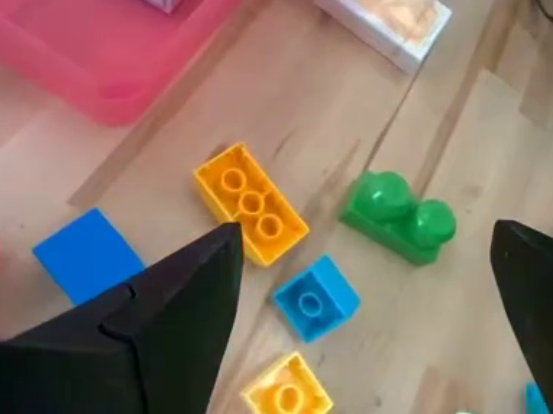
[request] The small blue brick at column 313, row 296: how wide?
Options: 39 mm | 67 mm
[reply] 39 mm
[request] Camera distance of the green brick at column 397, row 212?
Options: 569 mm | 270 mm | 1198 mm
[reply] 270 mm
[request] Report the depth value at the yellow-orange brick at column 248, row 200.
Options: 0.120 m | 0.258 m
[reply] 0.258 m
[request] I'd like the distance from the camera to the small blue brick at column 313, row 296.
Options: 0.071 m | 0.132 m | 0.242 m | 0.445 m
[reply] 0.242 m
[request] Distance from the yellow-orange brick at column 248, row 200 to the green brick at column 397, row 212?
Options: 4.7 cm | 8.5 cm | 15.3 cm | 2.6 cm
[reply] 8.5 cm
